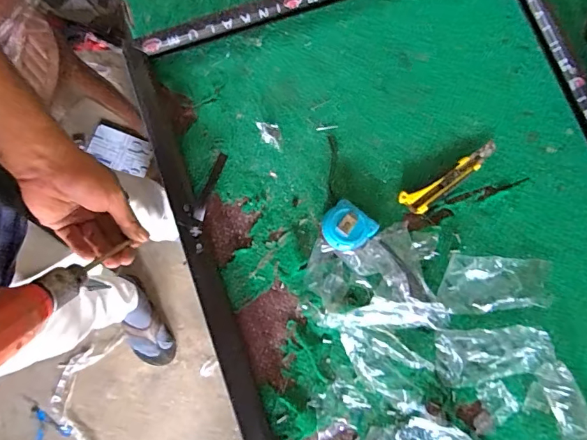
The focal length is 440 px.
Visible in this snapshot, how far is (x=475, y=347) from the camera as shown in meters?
0.631

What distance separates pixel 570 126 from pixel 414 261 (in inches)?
13.46

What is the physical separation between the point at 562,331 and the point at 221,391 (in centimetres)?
89.2

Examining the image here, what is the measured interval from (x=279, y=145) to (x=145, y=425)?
38.12 inches

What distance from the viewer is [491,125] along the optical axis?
697 millimetres

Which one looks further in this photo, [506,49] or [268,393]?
[506,49]

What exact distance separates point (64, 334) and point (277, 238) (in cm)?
41.8

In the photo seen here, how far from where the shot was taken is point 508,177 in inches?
26.85

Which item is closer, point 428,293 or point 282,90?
point 428,293

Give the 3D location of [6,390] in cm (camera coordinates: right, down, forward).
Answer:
(-80.1, 47.5, 120.9)

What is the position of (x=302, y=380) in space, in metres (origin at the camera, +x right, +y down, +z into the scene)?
(0.012, 0.226, 0.622)

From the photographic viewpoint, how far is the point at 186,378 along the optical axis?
1.246 m

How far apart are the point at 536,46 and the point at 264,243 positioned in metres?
0.543

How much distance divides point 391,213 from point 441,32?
1.058 feet

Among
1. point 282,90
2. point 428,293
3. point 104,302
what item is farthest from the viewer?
point 104,302

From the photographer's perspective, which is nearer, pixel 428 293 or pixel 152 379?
pixel 428 293

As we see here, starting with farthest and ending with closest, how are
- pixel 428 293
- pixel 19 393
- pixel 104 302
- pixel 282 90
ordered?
pixel 19 393 > pixel 104 302 > pixel 282 90 > pixel 428 293

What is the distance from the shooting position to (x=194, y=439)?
1230 millimetres

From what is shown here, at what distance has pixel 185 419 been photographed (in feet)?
4.045

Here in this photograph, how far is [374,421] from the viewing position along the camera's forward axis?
615mm

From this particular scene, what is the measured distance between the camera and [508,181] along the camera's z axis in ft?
2.239

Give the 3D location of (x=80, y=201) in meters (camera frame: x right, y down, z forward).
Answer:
(-0.218, -0.019, 0.441)

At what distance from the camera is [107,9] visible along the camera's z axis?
1.399 meters
